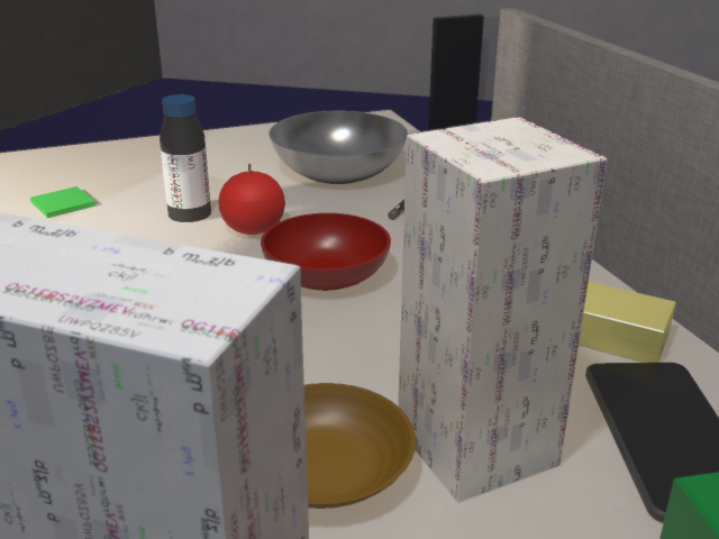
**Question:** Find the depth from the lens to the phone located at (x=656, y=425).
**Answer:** 53.2 cm

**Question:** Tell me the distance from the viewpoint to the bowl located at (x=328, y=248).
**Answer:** 75.2 cm

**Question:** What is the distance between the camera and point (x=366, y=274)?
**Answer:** 67.9 cm

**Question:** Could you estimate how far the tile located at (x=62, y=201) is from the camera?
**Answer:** 84.9 cm

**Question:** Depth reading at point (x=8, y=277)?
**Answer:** 24.3 cm

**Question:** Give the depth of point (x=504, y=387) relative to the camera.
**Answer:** 45.6 cm

